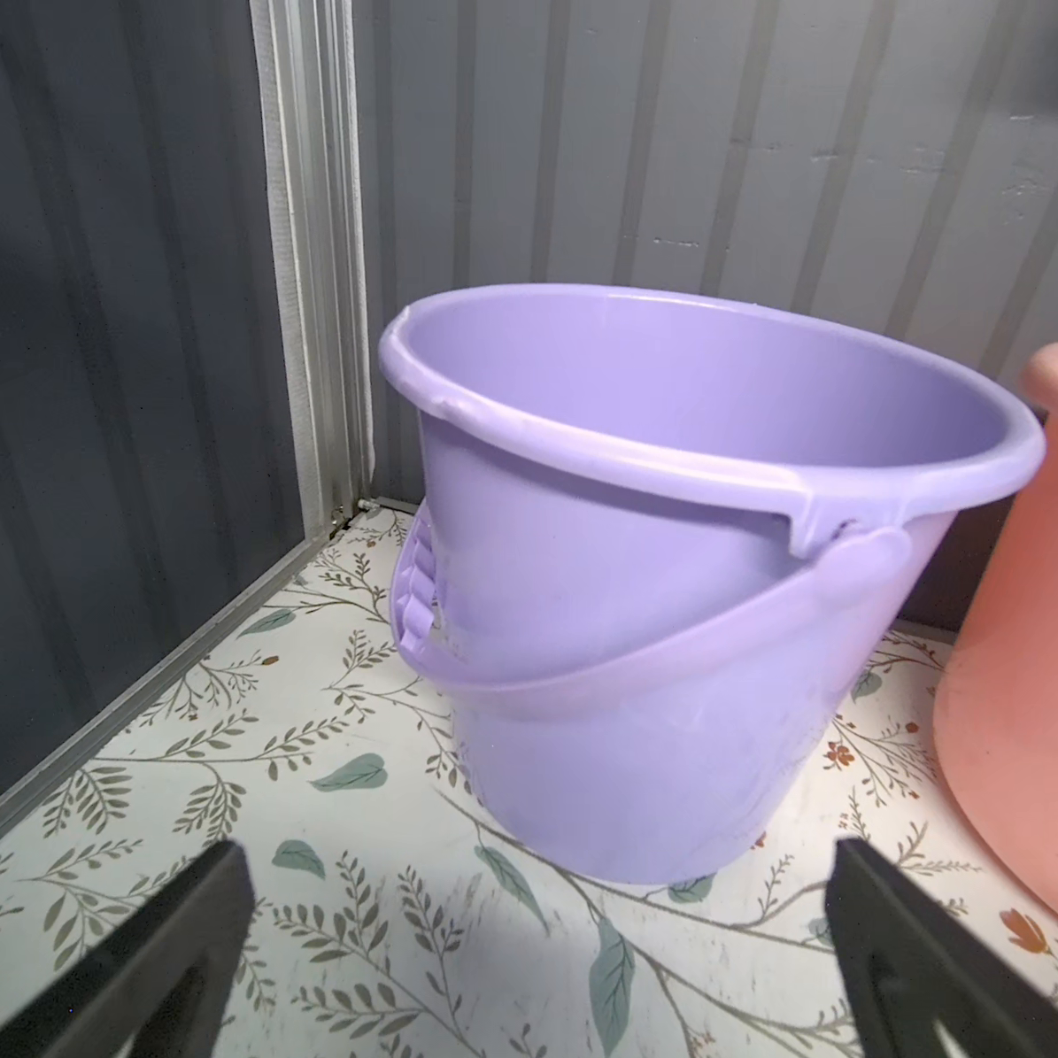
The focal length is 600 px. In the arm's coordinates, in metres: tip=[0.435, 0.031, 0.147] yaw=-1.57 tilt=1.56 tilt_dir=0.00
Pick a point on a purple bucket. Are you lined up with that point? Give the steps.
Purple bucket: pixel (703, 474)
Spot straight below the gripper: below the image
Offset right in the image ≈ 0.029 m
Offset up in the image ≈ 0.051 m
Image right, in the arm's axes = (cos(yaw), sin(yaw)) = (cos(-1.57), sin(-1.57)) = (0.001, -1.000)
Image up, in the arm's axes = (-sin(yaw), cos(yaw)) = (1.000, 0.001)
Move = offset right · image right + offset up · image up = 0.029 · (0.001, -1.000) + 0.051 · (1.000, 0.001) = (0.051, -0.029) m
Goal = tip + move = (0.435, 0.031) + (0.051, -0.029) = (0.486, 0.002) m
Length of the move = √(0.051² + (-0.029)²) = 0.059 m
Lined up (within 0.02 m)? 0.059 ≥ 0.02, so no
